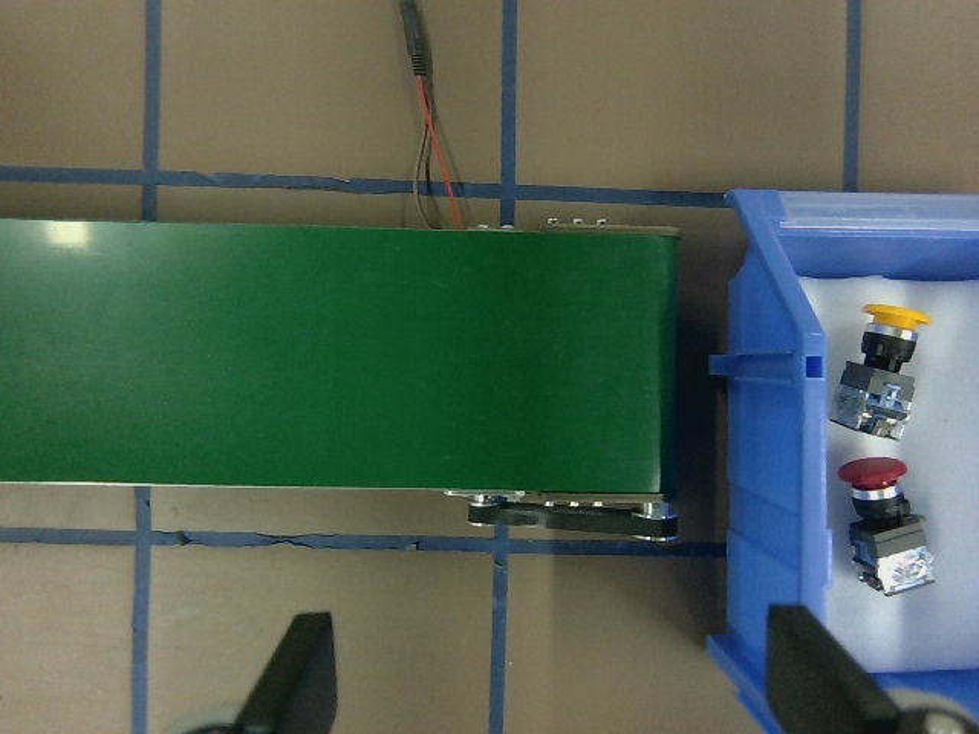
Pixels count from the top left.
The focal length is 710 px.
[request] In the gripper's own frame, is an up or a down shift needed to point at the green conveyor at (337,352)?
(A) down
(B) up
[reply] (B) up
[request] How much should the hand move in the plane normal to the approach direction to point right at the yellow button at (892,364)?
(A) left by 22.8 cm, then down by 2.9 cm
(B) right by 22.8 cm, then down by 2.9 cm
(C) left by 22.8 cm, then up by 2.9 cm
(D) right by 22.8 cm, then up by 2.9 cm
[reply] (D) right by 22.8 cm, then up by 2.9 cm
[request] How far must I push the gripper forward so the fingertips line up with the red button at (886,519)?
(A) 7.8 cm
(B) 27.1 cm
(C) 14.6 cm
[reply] (B) 27.1 cm
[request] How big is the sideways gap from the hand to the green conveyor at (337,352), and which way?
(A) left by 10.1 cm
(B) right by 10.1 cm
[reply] (A) left by 10.1 cm
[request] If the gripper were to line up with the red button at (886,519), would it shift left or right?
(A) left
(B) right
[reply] (B) right
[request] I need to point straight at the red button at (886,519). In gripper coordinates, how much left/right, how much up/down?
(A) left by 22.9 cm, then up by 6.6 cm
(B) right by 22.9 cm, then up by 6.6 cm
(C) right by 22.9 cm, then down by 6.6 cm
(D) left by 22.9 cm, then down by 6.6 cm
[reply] (C) right by 22.9 cm, then down by 6.6 cm
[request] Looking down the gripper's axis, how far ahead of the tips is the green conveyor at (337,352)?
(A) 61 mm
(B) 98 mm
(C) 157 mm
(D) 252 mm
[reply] (D) 252 mm
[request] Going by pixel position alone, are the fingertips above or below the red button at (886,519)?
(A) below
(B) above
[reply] (A) below
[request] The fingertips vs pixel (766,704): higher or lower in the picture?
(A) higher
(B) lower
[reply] (A) higher
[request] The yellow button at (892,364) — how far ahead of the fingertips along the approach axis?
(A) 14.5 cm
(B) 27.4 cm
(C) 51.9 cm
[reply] (B) 27.4 cm
